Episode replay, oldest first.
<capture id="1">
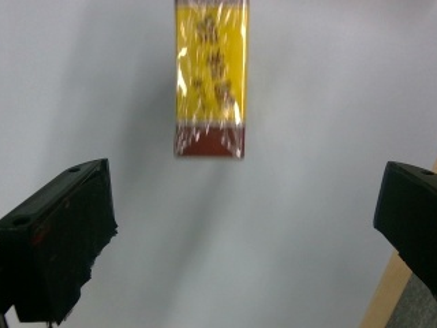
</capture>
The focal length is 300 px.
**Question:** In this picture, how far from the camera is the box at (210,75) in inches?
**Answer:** 3.6 in from the camera.

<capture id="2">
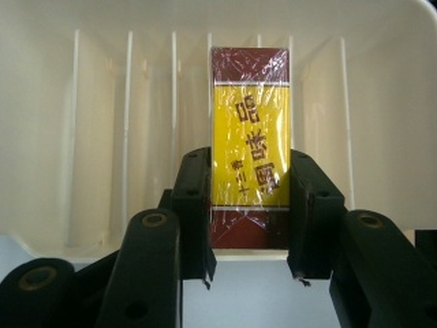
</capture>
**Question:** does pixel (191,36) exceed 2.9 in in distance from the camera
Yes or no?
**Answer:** Yes.

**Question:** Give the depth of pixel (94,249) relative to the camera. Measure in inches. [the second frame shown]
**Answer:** Somewhere near 6.8 in.

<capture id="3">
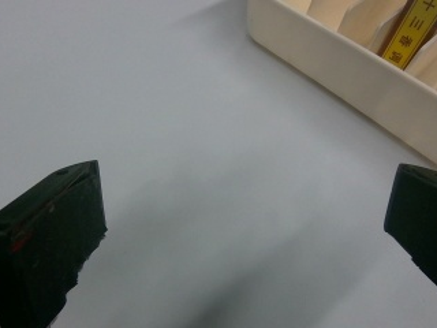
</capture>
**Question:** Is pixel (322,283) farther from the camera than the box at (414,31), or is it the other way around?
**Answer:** The box at (414,31) sits farther back.

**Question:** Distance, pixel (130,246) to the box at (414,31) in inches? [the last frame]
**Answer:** Straight line: 8.4 in.

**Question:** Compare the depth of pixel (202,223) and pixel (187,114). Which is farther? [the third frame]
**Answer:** Pixel (187,114) sits farther back.

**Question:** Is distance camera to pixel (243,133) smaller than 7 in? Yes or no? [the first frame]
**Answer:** Yes.

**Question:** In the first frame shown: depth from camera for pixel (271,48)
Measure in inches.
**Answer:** 8.1 in, roughly.

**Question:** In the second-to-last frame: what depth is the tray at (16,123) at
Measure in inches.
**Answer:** Roughly 6.4 in.

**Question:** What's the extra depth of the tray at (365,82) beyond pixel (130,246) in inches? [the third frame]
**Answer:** Around 1.2 in deeper.

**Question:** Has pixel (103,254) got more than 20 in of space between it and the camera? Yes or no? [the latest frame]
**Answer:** No.

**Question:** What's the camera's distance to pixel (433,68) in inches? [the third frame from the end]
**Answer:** Depth: 7.9 in.

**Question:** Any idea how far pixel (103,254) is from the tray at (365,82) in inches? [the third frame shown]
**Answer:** ~7.6 in

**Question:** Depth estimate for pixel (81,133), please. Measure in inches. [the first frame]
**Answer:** About 8.8 in from the camera.

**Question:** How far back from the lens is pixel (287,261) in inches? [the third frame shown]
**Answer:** The depth is 6.4 in.

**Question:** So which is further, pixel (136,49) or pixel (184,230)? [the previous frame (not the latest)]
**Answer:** Farther: pixel (136,49)

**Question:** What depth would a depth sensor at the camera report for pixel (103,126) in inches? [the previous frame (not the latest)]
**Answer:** Somewhere near 7.8 in.

